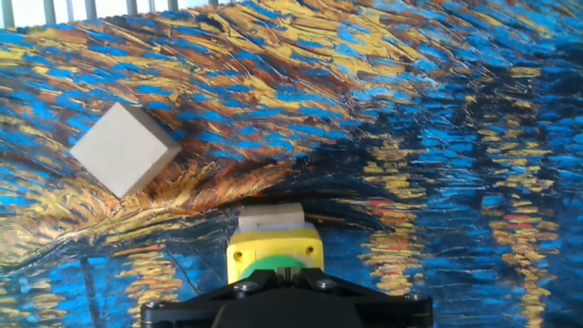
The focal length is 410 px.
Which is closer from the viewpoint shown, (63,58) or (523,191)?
(63,58)

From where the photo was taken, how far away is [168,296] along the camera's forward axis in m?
0.417

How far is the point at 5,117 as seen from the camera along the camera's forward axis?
402 millimetres

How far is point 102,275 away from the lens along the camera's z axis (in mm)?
413

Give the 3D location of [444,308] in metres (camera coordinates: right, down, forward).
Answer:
(0.157, 0.154, 0.431)

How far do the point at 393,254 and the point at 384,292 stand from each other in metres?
0.040

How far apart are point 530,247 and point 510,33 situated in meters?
0.223

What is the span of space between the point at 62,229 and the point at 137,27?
0.211m

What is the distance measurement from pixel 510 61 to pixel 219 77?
0.297 m

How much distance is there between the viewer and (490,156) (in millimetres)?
427

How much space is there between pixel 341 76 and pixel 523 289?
0.293 meters

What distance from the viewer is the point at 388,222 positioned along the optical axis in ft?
1.392

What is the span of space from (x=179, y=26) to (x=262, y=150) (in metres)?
0.146

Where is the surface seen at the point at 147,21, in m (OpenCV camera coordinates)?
(-0.144, -0.136, 0.405)

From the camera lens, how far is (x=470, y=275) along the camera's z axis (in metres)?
0.430

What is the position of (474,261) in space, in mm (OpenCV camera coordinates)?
(187, 105, 430)

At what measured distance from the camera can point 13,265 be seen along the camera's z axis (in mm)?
408

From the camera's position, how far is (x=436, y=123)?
0.423 m

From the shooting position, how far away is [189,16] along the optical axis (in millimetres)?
407
